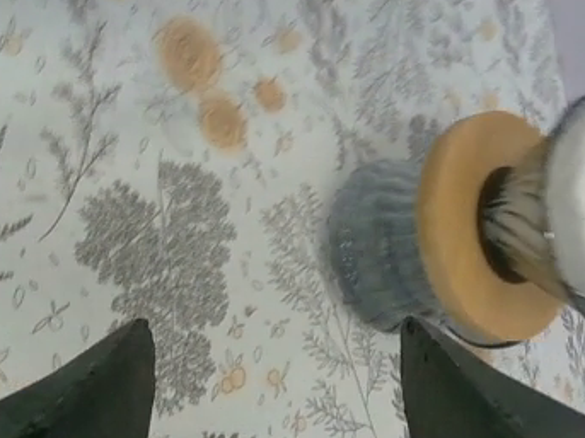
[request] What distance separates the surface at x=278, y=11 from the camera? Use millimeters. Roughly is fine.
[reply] About 410 millimetres
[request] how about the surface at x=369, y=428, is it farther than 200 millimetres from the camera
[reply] Yes
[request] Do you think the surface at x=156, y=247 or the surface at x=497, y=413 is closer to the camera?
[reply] The surface at x=497, y=413
